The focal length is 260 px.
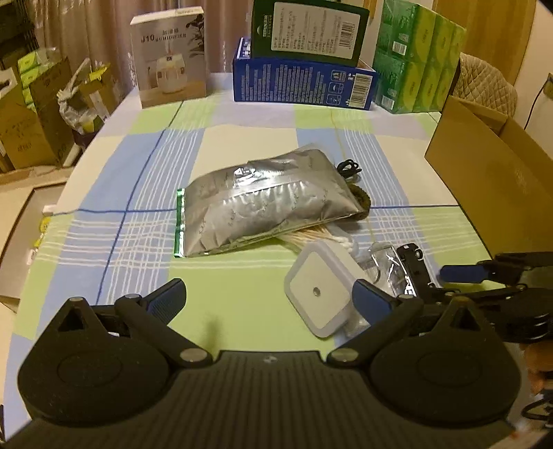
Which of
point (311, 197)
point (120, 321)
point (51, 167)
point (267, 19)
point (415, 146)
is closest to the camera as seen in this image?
point (120, 321)

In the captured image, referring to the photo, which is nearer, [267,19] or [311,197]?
[311,197]

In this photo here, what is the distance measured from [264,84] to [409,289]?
0.41 metres

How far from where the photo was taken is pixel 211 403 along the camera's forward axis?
0.04 m

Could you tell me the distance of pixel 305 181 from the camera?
9.85 inches

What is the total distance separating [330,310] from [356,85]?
1.423 ft

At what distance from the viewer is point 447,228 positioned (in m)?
0.29

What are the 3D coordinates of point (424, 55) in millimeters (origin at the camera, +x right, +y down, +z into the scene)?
(332, -351, 395)

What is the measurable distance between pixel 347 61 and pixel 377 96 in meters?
0.14

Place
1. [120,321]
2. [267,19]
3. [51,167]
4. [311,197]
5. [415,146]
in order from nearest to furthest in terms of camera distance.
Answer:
1. [120,321]
2. [311,197]
3. [267,19]
4. [415,146]
5. [51,167]

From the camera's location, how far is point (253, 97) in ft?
1.48

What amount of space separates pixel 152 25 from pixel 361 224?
45.8cm

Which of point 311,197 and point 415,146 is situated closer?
point 311,197

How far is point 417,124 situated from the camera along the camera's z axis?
1.558 ft

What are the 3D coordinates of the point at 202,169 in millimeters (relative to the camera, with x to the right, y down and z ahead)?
(-89, -65, 327)

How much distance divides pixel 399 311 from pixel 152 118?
47.2 cm

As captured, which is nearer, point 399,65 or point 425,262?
point 425,262

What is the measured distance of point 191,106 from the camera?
0.44m

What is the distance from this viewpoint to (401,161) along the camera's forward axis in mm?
376

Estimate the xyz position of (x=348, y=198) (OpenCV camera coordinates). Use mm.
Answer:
(81, -21, 254)

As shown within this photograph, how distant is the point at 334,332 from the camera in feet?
0.67

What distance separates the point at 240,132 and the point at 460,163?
0.35m

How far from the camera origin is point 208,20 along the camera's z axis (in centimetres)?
104.3
